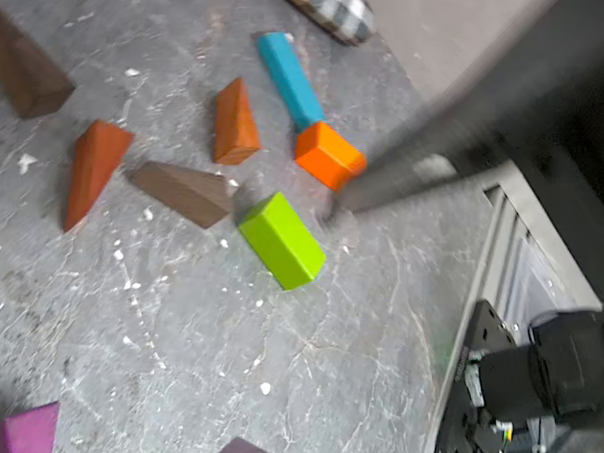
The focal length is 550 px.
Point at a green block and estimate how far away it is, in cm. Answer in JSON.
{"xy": [275, 233], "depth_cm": 39.2}
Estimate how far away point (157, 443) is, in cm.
30.8
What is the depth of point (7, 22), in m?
0.304
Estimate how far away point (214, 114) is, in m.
0.434
